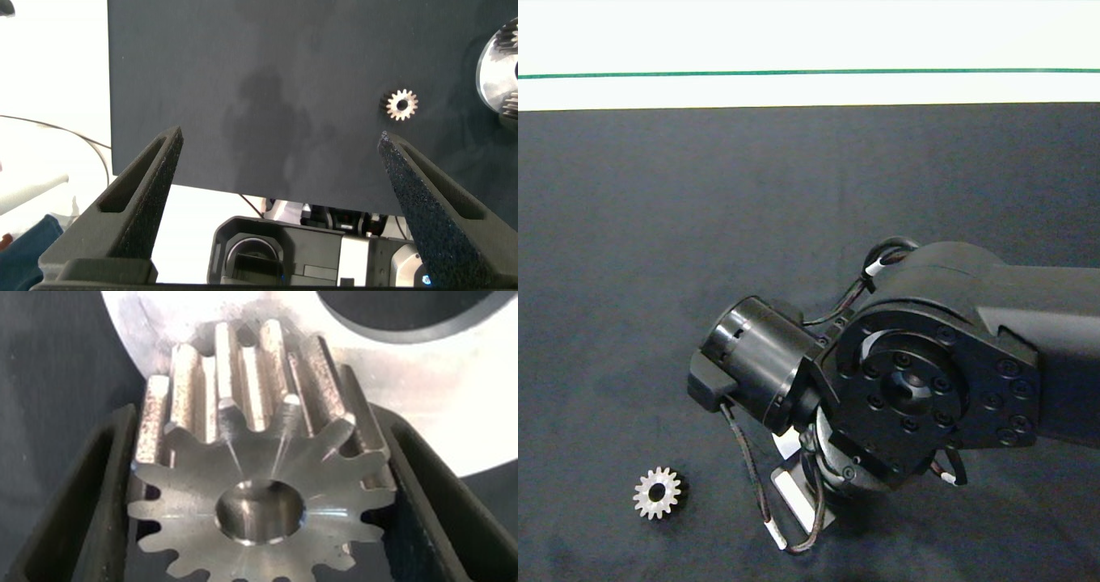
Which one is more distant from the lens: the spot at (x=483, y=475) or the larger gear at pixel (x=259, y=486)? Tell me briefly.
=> The spot at (x=483, y=475) is more distant.
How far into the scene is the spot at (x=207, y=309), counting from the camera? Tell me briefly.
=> Looks like 11.8 centimetres.
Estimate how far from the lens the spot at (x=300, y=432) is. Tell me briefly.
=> Around 9.2 centimetres.
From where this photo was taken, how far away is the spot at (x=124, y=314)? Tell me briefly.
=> The camera is 11.7 centimetres from the spot at (x=124, y=314).
